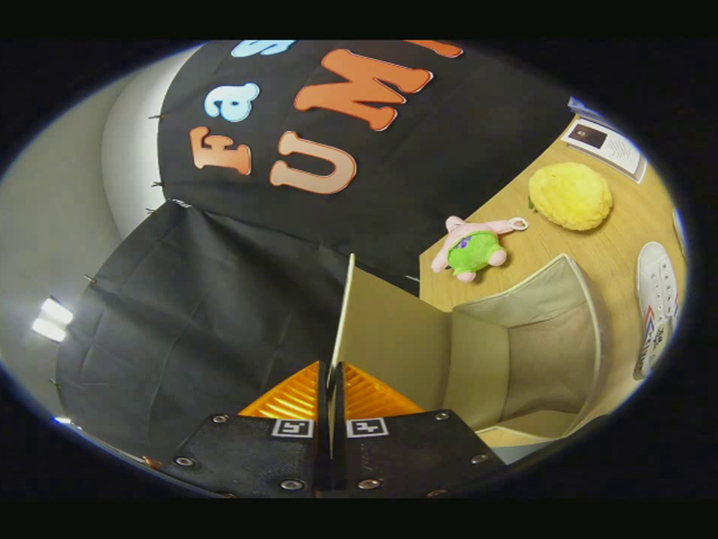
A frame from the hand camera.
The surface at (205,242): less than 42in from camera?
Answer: Yes
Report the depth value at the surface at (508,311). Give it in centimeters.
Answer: 28.2cm
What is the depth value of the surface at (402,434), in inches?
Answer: 2.5in
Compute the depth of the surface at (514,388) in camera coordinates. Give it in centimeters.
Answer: 27.5cm
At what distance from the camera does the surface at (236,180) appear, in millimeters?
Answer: 778mm
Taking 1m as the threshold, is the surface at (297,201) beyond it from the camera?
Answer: No
